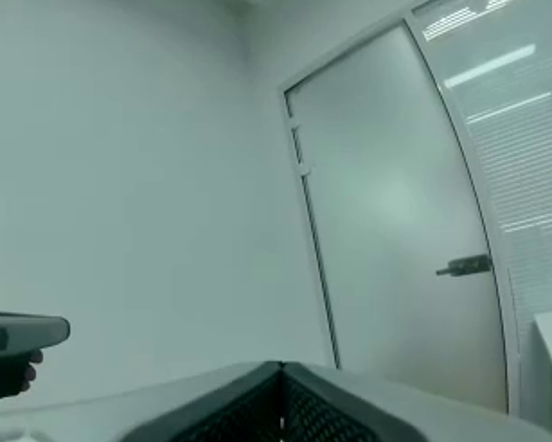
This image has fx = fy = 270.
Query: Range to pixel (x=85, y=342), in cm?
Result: 80.3
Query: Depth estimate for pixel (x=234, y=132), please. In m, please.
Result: 1.645
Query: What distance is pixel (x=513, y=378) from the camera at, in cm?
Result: 78.6
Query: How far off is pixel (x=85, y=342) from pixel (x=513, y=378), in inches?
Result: 65.5
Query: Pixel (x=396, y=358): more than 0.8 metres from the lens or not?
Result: yes
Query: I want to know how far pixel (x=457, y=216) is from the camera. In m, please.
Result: 1.019
